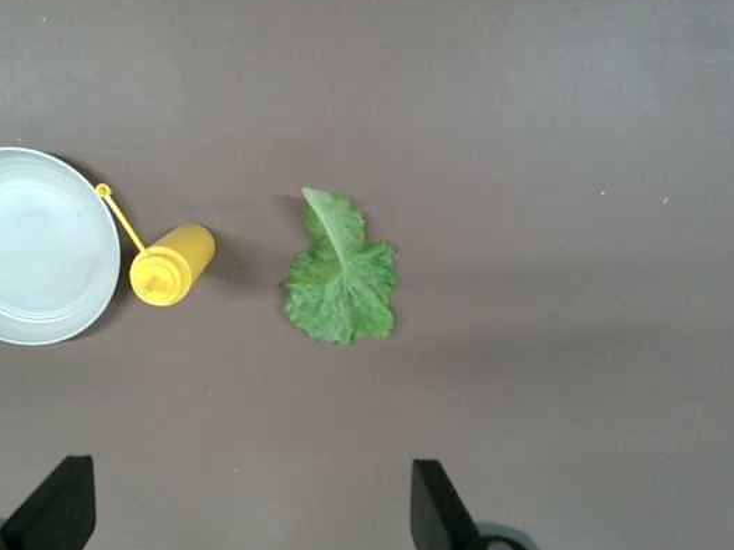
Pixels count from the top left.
If the ruffled green lettuce leaf were pushed straight away from the yellow squeeze bottle at x=171, y=266, which way would it move from the camera's view, left or right? -> right
Where should a robot be, right or left of the yellow squeeze bottle at x=171, y=266, to pull it away from the side edge of the picture it's nearest? -> right
Scanning the camera image from right to left, does the ruffled green lettuce leaf show up later than the gripper? -> no
